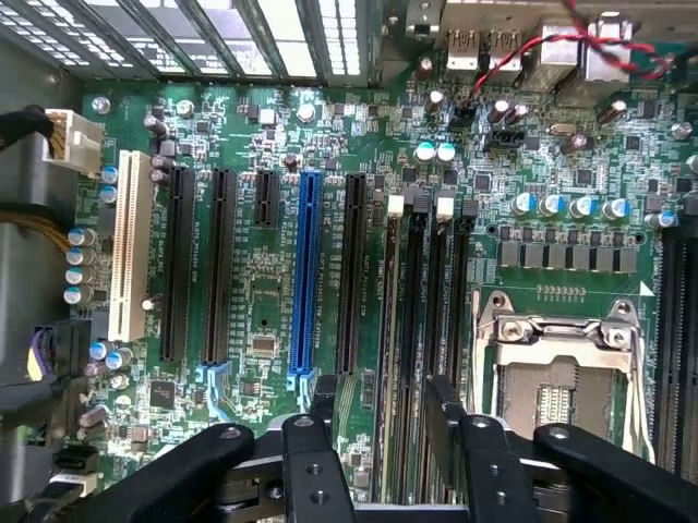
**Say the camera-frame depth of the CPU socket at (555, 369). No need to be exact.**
19 centimeters.

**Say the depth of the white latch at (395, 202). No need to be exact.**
18 centimeters.

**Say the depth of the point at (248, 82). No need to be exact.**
20 centimeters.

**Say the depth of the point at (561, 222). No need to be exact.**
19 centimeters.

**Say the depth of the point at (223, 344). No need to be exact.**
20 centimeters.

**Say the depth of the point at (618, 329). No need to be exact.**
19 centimeters.

